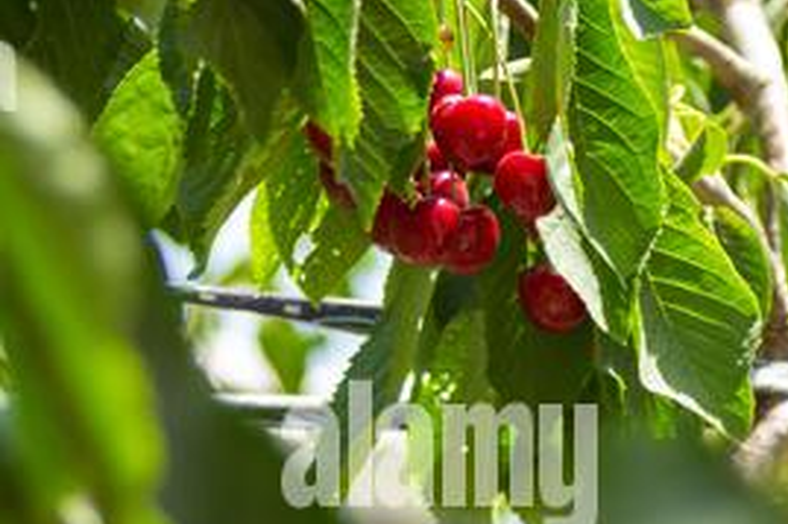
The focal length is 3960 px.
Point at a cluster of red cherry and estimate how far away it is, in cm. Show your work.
Pixel: (452, 197)
Edge pixels: (311, 124), (581, 320)
Size in pixels = sqrt((581 - 311)^2 + (320 - 124)^2) = 334 px
Actual size: about 11.8 cm
Depth = focal length * actual size / size in pixels = 3960 * 11.8 / 334 = 139.9 cm
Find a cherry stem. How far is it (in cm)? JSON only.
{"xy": [502, 51], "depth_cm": 143.7}
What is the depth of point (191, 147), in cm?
132.6
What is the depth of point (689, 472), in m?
0.65
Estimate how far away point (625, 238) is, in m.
1.34
